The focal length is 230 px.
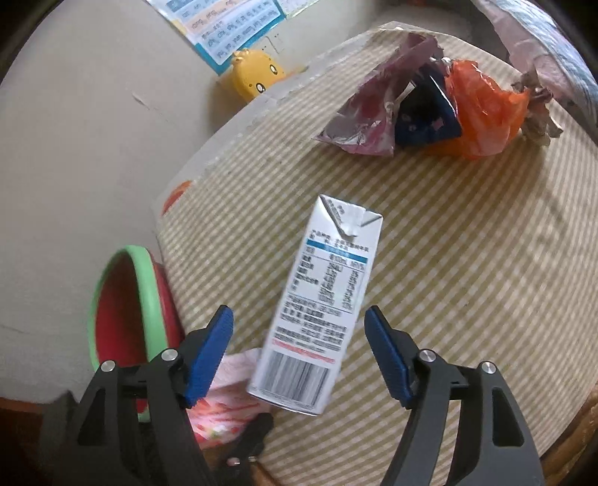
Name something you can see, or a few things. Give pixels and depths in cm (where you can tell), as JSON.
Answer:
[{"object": "orange plastic bag", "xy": [482, 115]}, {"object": "yellow toy", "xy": [258, 78], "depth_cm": 47.6}, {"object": "white milk carton", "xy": [318, 303], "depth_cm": 10.4}, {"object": "purple foil wrapper", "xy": [366, 119], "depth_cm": 16.9}, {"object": "dark blue packet", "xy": [426, 115], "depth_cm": 13.8}]

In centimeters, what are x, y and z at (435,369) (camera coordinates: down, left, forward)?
(4.2, -4.8, 6.3)

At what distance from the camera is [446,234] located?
0.141 m

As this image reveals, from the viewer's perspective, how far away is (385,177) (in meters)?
0.168

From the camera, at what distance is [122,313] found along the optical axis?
312 millimetres

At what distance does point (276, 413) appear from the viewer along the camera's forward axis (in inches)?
5.92

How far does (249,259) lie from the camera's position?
0.640 feet

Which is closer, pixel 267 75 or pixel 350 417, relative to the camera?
pixel 350 417

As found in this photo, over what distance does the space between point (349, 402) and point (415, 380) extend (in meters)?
0.094

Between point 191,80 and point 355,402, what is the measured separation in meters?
0.667

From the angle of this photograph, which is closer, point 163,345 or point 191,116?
point 163,345

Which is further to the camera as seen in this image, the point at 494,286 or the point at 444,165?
the point at 444,165

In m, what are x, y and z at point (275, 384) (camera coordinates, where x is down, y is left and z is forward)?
(0.062, 0.011, 0.094)

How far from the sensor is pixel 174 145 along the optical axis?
0.458 metres

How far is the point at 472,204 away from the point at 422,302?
8.6 cm

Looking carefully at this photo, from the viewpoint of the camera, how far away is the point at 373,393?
0.131 meters

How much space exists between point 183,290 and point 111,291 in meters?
0.215

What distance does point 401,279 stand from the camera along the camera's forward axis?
146mm
